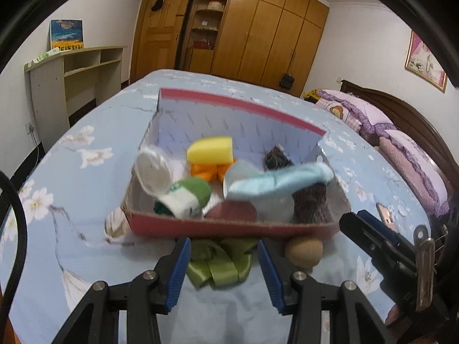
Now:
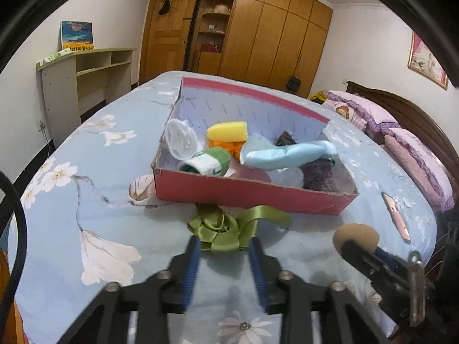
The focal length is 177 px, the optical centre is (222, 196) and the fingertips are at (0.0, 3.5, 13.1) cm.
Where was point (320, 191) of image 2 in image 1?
[312, 223]
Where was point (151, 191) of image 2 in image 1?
[127, 227]
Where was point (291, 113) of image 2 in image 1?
[283, 126]
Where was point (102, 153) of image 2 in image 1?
[77, 178]
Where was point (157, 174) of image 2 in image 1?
[128, 216]
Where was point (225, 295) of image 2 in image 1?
[204, 339]
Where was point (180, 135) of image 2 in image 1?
[152, 168]
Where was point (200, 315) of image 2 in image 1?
out of view
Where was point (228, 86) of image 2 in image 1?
[212, 97]
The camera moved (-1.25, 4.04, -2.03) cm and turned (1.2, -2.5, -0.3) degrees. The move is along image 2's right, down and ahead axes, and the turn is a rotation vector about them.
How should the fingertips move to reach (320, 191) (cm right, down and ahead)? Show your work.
Match in image 1: (312, 223)
Lens distortion: too large to triangulate
Depth by eye ≈ 20.3 cm
Right of the camera ≈ 12.6 cm
Down from the camera ≈ -0.6 cm
Offset = (right, down, depth) - fingertips = (12.6, -0.6, 20.3) - (0.0, 3.5, 13.1) = (12.6, -4.1, 7.2) cm
Is that point where the fingertips would close? no
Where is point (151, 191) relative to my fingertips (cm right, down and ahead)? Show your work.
Match in image 1: (127, 227)
Lens distortion: too large to triangulate
Depth by eye ≈ 19.0 cm
Right of the camera ≈ -8.0 cm
Down from the camera ≈ -0.5 cm
Offset = (right, down, depth) - fingertips = (-8.0, -0.5, 19.0) - (0.0, 3.5, 13.1) = (-8.0, -4.0, 5.9) cm
Is that point where the fingertips would close? no
